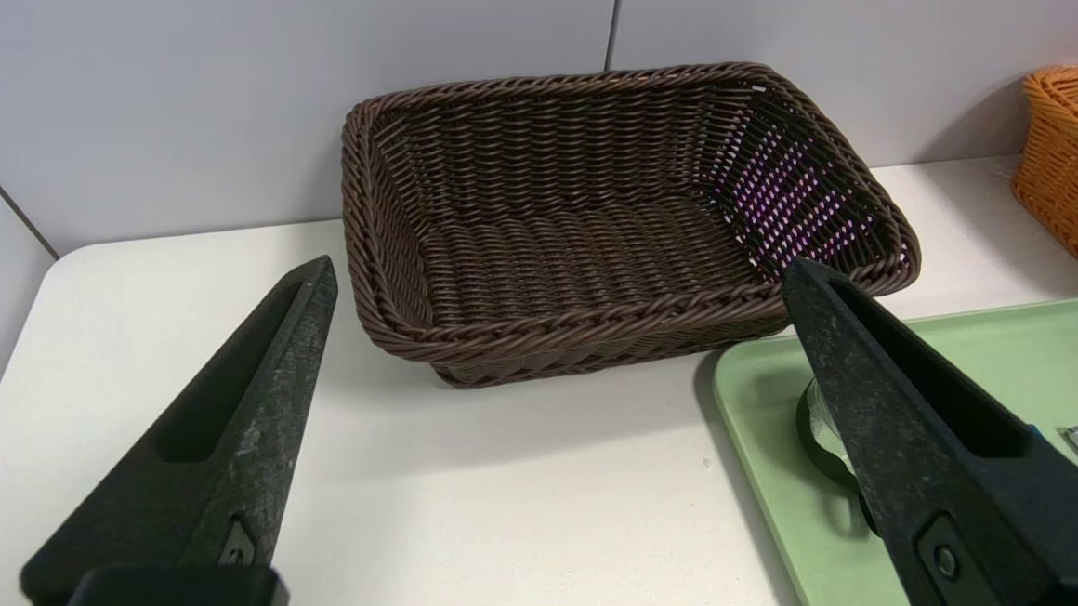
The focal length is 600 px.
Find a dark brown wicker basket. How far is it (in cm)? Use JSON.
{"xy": [624, 218], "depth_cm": 45.0}
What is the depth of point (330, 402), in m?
0.359
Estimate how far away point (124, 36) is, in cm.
33.1
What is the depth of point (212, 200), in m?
0.424
